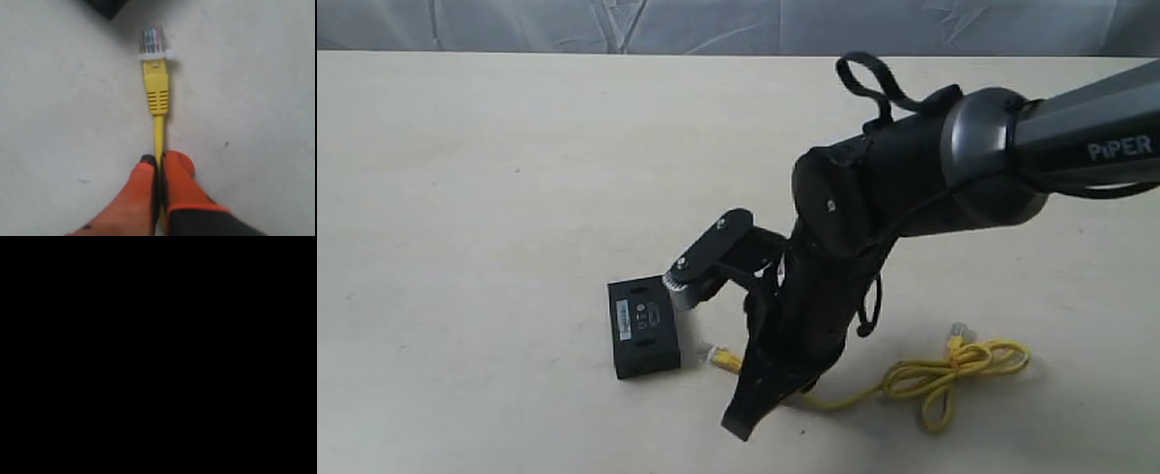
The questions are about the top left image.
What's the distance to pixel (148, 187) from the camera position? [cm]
8.5 cm
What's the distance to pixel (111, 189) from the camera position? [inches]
5.3 in
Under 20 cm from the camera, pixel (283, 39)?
Yes
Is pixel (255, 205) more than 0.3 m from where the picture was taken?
No
